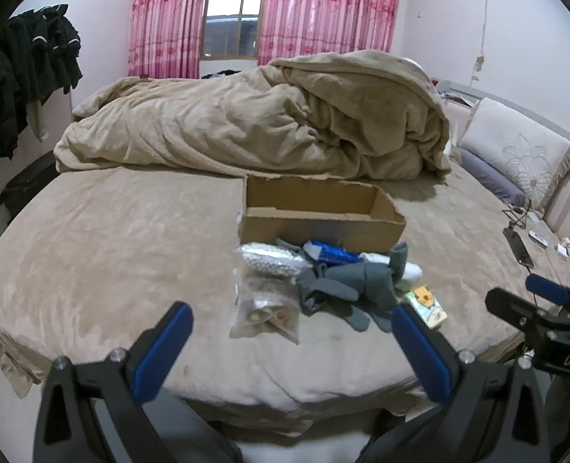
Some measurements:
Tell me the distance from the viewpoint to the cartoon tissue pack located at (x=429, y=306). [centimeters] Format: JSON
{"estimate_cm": 27.8}
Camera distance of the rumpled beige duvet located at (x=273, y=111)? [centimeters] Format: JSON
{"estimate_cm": 48.0}
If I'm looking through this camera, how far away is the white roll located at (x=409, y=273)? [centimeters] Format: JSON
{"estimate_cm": 29.7}
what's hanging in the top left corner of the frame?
Dark clothes are hanging there.
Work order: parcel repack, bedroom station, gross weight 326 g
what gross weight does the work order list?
326 g
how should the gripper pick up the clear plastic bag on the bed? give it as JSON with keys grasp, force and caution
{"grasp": "pinch a loose edge of the plastic", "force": "light", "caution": "lift slowly so the bag doesn't tear or spill"}
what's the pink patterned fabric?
window curtains
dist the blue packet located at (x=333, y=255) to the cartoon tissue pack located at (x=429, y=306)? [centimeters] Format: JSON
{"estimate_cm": 15.8}
